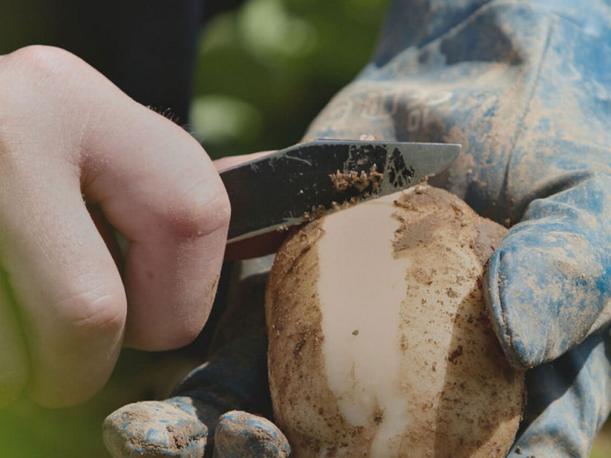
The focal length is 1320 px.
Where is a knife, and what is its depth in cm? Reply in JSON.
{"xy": [324, 179], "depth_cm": 39.6}
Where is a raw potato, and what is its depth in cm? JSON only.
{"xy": [390, 349], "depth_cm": 37.6}
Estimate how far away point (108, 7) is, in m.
0.53
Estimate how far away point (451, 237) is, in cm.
39.2
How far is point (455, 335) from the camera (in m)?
0.38
